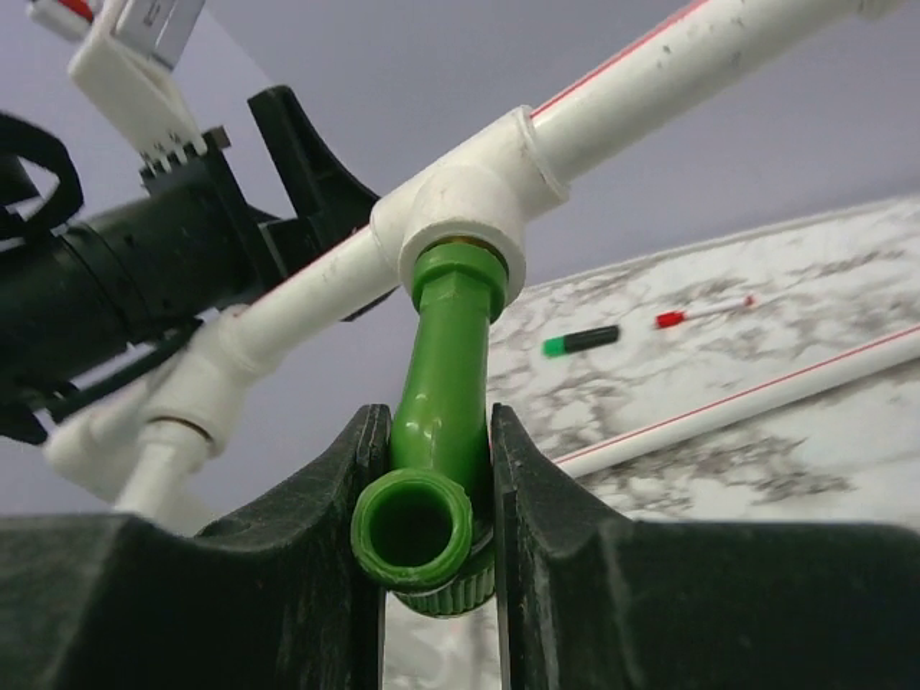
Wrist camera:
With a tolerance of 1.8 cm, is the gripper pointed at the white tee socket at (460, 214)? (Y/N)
N
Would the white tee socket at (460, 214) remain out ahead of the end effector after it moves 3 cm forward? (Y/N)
Y
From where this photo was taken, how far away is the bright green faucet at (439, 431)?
around 11.7 cm
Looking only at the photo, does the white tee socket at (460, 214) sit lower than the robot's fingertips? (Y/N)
N
